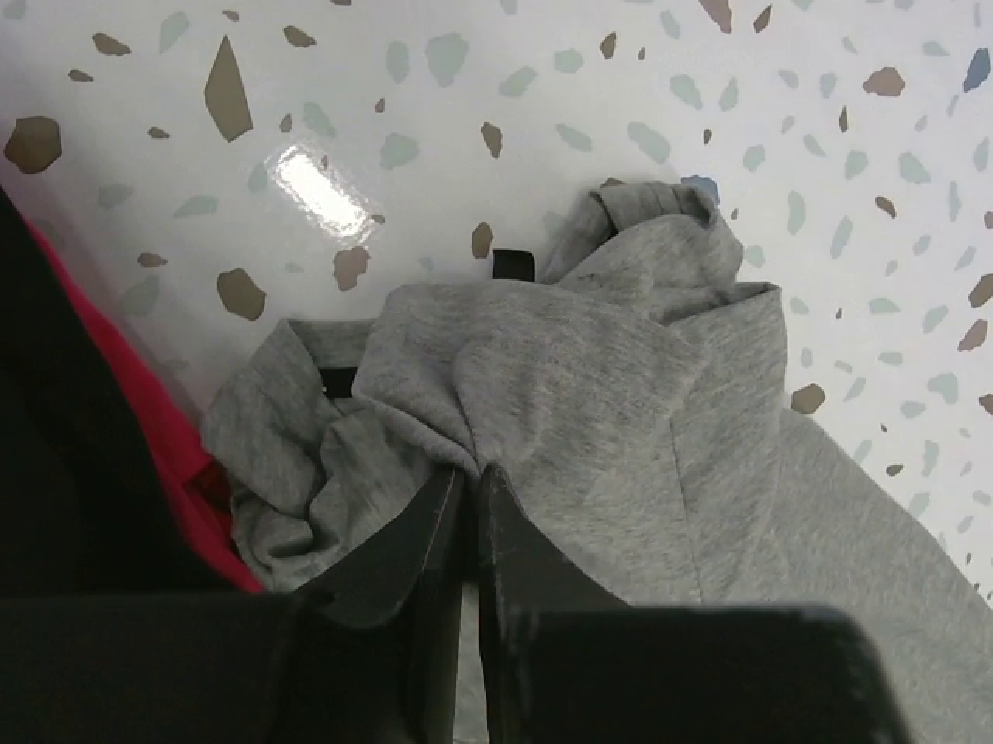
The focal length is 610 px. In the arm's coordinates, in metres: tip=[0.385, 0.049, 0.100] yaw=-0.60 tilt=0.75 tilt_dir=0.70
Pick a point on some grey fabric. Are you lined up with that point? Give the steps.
Grey fabric: at (619, 388)
Where the gripper would land if lowered straight down: (426, 412)
Error right in the image ~ 0.052 m
Error up in the image ~ 0.016 m
Image right, in the arm's axes = (cos(yaw), sin(yaw)) = (cos(-0.60), sin(-0.60)) = (0.825, -0.565)
Image up, in the arm's axes = (-sin(yaw), cos(yaw)) = (0.565, 0.825)
Move = error right * image right + error up * image up = 0.052 * (0.825, -0.565) + 0.016 * (0.565, 0.825) = (0.052, -0.016) m
Goal = tip + move = (0.385, 0.049) + (0.052, -0.016) = (0.437, 0.033) m
Length of the move = sqrt(0.052**2 + (-0.016)**2) = 0.054 m
Lined up (within 0.02 m)? 0.054 >= 0.02, so no
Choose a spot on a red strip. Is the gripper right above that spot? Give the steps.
Red strip: at (163, 427)
Where the gripper would land if lowered straight down: (426, 412)
Error right in the image ~ -0.084 m
Error up in the image ~ 0.004 m
Image right, in the arm's axes = (cos(yaw), sin(yaw)) = (cos(-0.60), sin(-0.60)) = (0.825, -0.565)
Image up, in the arm's axes = (-sin(yaw), cos(yaw)) = (0.565, 0.825)
Move = error right * image right + error up * image up = -0.084 * (0.825, -0.565) + 0.004 * (0.565, 0.825) = (-0.067, 0.051) m
Goal = tip + move = (0.385, 0.049) + (-0.067, 0.051) = (0.318, 0.100) m
Length of the move = sqrt((-0.067)**2 + 0.051**2) = 0.084 m
Lined up (within 0.02 m)? 0.084 >= 0.02, so no
